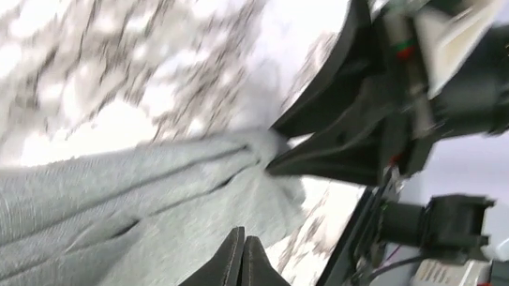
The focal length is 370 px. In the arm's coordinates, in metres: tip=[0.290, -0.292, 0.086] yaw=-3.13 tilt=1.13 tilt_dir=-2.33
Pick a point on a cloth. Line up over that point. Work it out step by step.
Cloth: pixel (106, 230)
Spot straight below the gripper: (138, 222)
Gap right in the image ≈ -0.017 m
Gap up in the image ≈ -0.001 m
Image right, in the arm's axes = (cos(yaw), sin(yaw)) = (cos(-3.13), sin(-3.13)) = (-1.000, -0.012)
Image up, in the arm's axes = (-sin(yaw), cos(yaw)) = (0.012, -1.000)
Move = gap right * image right + gap up * image up = -0.017 * (-1.000, -0.012) + (-0.001) * (0.012, -1.000) = (0.017, 0.001) m
New position = tip + move = (0.290, -0.292) + (0.017, 0.001) = (0.307, -0.291) m
Distance to move = sqrt(0.017^2 + 0.001^2) = 0.017 m
Lined up already (within 0.02 m)? 0.017 < 0.02, so yes
